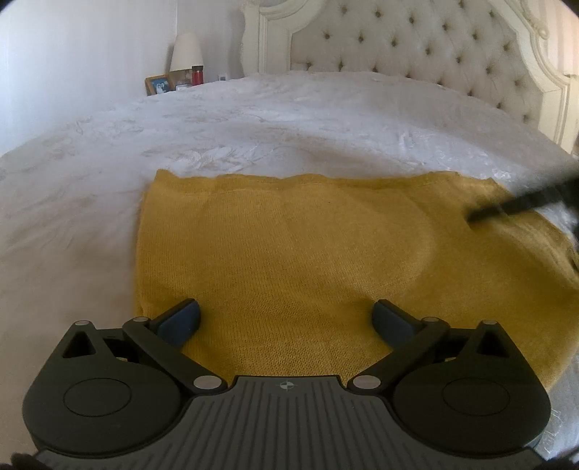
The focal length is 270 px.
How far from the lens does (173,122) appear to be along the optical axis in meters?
0.411

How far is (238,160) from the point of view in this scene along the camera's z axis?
10.56 inches

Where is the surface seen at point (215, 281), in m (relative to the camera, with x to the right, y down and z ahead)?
(-0.039, 0.021, 0.141)

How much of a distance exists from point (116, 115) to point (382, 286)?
23.65 inches

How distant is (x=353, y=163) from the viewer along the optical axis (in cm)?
28.3

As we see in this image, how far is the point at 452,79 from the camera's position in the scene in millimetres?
812

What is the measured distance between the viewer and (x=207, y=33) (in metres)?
1.081

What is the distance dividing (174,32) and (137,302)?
5.437 feet

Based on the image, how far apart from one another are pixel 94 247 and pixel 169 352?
12.8 centimetres

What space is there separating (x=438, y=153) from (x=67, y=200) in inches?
20.66

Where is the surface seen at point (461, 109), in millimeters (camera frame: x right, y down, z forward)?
(579, -442, 666)

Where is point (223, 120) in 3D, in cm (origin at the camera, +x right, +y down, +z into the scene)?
(-11.1, -21.1, 41.9)

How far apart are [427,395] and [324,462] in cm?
3.1

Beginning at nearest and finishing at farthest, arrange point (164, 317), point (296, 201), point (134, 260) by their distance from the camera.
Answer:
point (164, 317)
point (134, 260)
point (296, 201)

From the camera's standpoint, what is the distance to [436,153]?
1.250 feet

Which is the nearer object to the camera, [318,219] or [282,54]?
[318,219]

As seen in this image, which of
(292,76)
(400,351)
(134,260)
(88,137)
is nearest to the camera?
(400,351)

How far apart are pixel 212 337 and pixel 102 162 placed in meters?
0.291

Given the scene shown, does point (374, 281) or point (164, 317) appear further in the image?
point (374, 281)

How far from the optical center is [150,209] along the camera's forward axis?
0.181 meters

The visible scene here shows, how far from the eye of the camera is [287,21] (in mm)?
919

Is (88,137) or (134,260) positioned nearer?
(134,260)

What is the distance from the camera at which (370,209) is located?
0.207 m
